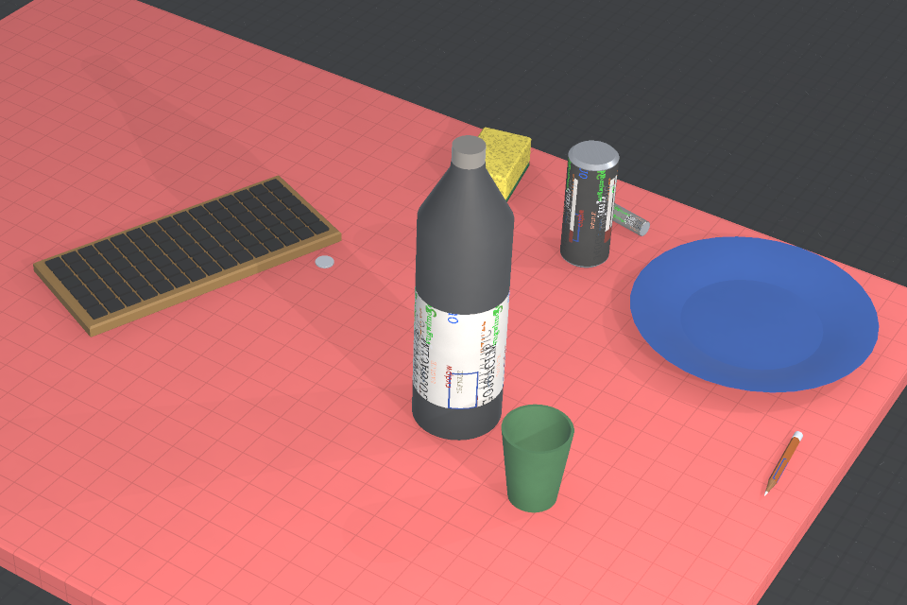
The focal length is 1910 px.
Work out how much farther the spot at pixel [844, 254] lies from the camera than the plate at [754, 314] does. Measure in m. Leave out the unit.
1.41
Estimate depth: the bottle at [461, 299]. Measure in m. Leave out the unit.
1.73
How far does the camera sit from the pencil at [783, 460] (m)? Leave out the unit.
1.82
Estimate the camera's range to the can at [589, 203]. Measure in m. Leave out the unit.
2.00
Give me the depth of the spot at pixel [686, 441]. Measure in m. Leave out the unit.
1.85
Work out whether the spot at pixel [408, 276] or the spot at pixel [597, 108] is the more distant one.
spot at pixel [597, 108]
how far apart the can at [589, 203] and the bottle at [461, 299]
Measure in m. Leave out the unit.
0.32
